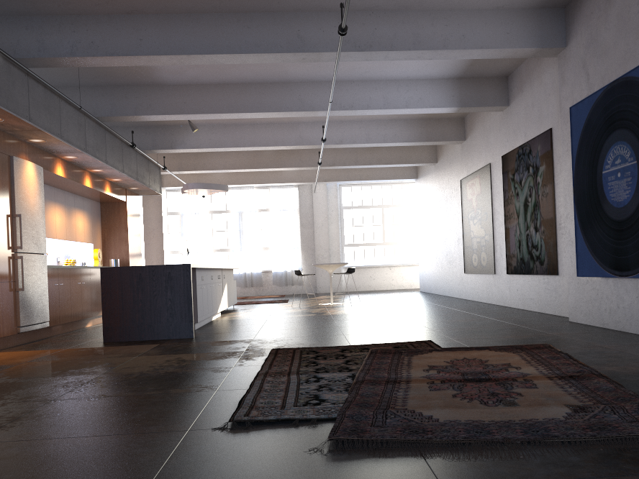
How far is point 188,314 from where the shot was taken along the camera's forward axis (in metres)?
8.27

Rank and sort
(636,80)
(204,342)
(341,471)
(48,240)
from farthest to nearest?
(48,240)
(204,342)
(636,80)
(341,471)

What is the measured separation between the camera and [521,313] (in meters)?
9.56

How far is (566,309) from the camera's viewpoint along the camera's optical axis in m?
8.71

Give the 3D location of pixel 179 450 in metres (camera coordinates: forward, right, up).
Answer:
(2.94, -0.65, -0.98)

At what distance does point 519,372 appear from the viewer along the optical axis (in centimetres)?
436

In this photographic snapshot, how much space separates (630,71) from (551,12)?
197 cm

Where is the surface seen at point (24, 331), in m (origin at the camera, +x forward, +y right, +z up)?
(8.39, -3.82, -1.19)

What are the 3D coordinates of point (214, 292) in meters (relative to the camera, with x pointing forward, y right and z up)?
(11.29, -1.84, -0.94)

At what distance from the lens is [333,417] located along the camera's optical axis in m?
3.38

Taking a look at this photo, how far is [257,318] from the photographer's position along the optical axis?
1110 cm

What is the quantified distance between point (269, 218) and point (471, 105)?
12243mm

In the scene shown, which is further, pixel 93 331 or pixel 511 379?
pixel 93 331

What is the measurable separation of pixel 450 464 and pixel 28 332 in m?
7.66

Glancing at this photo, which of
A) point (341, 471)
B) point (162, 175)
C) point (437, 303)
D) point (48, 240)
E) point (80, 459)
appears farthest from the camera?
point (162, 175)

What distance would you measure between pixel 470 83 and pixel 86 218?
7.78 meters

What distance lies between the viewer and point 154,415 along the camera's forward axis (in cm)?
373

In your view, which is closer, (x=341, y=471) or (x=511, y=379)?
(x=341, y=471)

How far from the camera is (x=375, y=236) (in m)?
22.5

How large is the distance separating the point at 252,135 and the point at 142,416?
1048 cm

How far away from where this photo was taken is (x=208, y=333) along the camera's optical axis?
8.81 metres

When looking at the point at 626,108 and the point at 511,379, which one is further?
the point at 626,108

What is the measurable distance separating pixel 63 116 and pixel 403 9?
15.7ft
